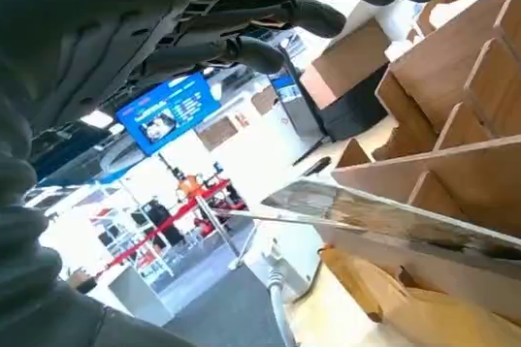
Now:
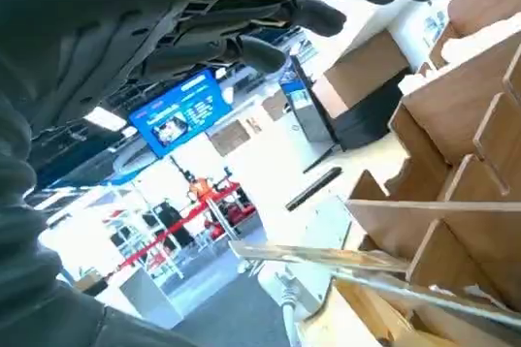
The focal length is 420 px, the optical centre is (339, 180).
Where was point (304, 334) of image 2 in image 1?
[292, 316]
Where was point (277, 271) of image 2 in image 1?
[264, 251]
